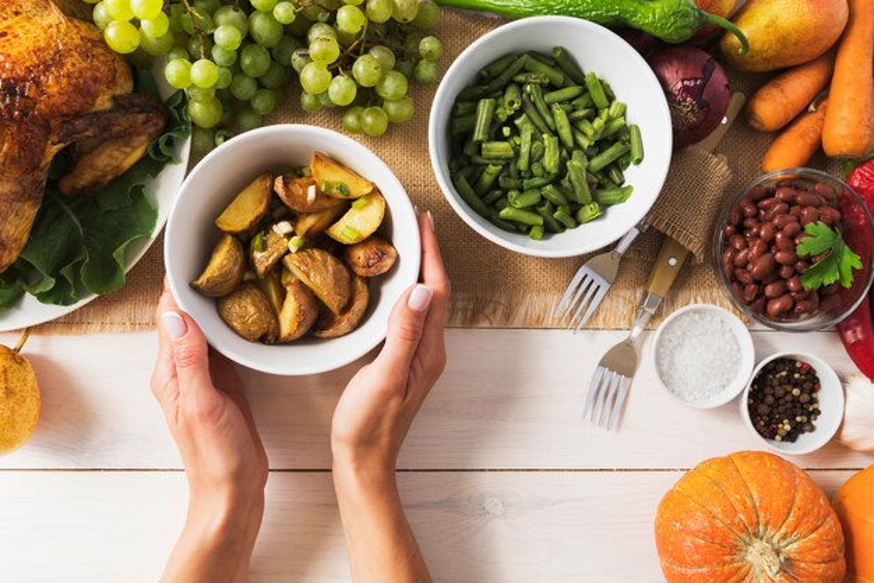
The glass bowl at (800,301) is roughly 9.9 cm across.
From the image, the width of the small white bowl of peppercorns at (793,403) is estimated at 6.5 cm.
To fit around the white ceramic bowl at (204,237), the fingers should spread 14.3 cm.
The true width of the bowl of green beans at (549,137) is 14.4 cm.
